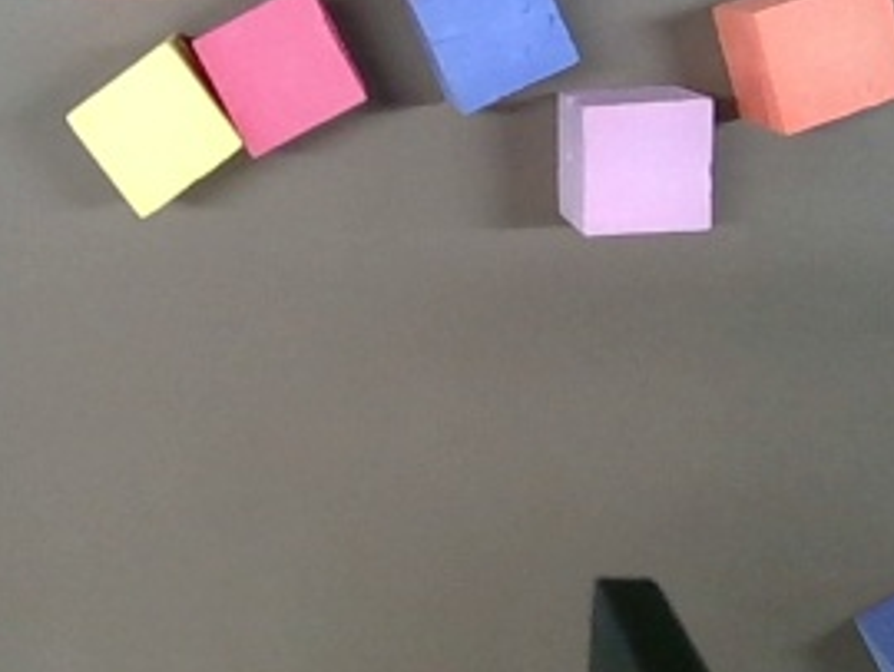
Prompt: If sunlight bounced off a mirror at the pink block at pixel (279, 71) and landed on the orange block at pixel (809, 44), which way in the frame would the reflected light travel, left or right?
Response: right

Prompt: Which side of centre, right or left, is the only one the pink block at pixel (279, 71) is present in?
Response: left

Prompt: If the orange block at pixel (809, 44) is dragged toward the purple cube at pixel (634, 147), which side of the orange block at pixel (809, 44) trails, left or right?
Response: right

